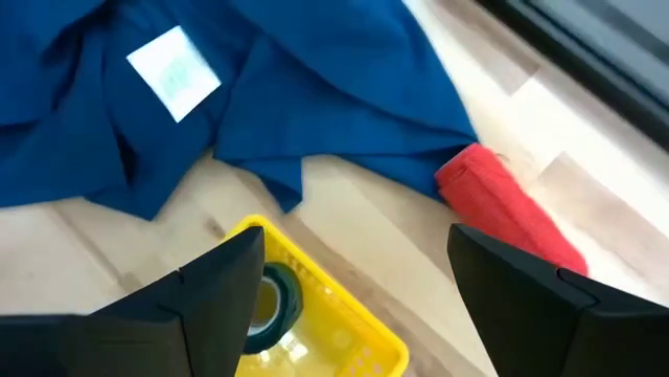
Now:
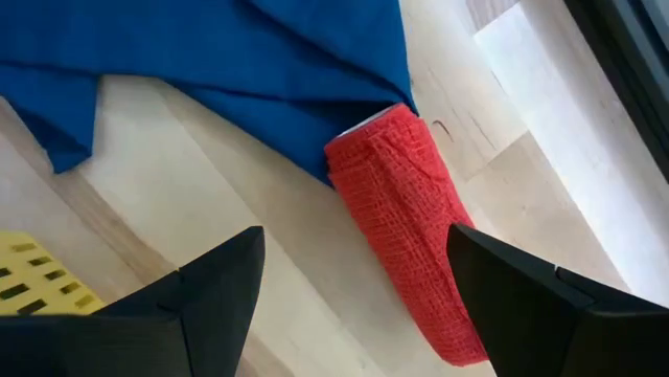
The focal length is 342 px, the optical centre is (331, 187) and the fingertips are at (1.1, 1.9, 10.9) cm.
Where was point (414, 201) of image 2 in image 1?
[497, 192]
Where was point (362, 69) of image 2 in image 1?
[444, 129]
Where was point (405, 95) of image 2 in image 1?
[475, 139]
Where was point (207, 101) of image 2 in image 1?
[360, 162]
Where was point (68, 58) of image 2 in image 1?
[285, 148]
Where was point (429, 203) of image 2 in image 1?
[506, 191]
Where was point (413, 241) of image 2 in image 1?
[503, 216]
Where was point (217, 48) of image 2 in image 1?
[362, 133]
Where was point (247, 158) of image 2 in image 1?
[387, 193]
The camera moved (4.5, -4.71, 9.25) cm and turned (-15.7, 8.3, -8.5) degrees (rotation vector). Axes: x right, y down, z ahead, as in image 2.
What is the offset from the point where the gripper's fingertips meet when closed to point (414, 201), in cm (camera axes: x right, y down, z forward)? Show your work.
Same point in image 1: (497, 192)
Lens distortion: small
Corrected for the turn = (497, 192) rotated by (15.7, -8.3, 8.5) degrees = (447, 119)
Disparity in y = 119 - 201 = -82 px
Pixels from centre = 119 - 187 = -68 px
Depth = (focal length * move down - pixels from centre * move ahead) / disparity = (342 * (-4.71) - (-68) * 9.25) / (-82) = (-1610.82 - (-629)) / (-82) = -981.82 / (-82) = 12.0 cm
Right of the camera = (x - centre x) * depth / focal length = (414 - 331) * 12.0 / 342 = 2.9 cm
Down from the camera = (y - centre y) * depth / focal length = (201 - 187) * 12.0 / 342 = 0.5 cm
Offset = (right, down, depth) - fingertips = (2.9, 0.5, 12.0) - (1.1, 1.9, 10.9) = (1.8, -1.4, 1.1) cm
Between the fingers? maybe
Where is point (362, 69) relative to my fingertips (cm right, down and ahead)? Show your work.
Same point in image 1: (444, 129)
Lens distortion: small
Corrected for the turn = (444, 129) rotated by (15.7, -8.3, 8.5) degrees = (413, 45)
Disparity in x = 413 - 362 = 51 px
Pixels from centre = 413 - 331 = 82 px
Depth = (focal length * move right - pixels from centre * move ahead) / disparity = (342 * 4.5 - 82 * 9.25) / 51 = (1539 - 758.5) / 51 = 780.5 / 51 = 15.3 cm
Right of the camera = (x - centre x) * depth / focal length = (362 - 331) * 15.3 / 342 = 1.4 cm
Down from the camera = (y - centre y) * depth / focal length = (69 - 187) * 15.3 / 342 = -5.3 cm
Offset = (right, down, depth) - fingertips = (1.4, -5.3, 15.3) - (1.1, 1.9, 10.9) = (0.3, -7.2, 4.4) cm
Between the fingers? no
